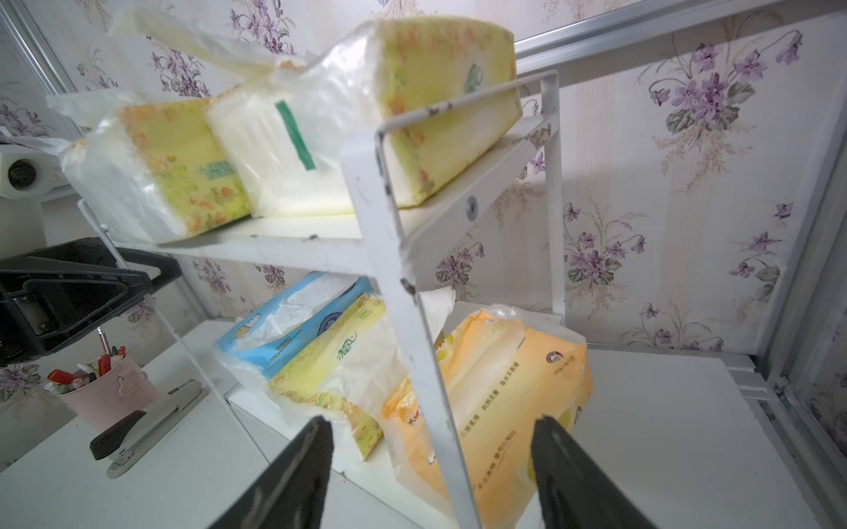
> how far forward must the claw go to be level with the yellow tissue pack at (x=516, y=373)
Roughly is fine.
9 centimeters
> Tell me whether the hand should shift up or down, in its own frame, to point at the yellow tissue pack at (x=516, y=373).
down
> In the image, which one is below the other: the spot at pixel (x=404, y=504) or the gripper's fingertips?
the spot at pixel (x=404, y=504)
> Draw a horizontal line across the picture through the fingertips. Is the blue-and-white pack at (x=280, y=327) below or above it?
above
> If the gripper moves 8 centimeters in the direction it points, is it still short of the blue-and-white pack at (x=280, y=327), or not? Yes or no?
yes
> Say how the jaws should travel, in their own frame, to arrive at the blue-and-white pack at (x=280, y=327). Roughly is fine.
left: 13 centimeters, down: 8 centimeters, forward: 15 centimeters
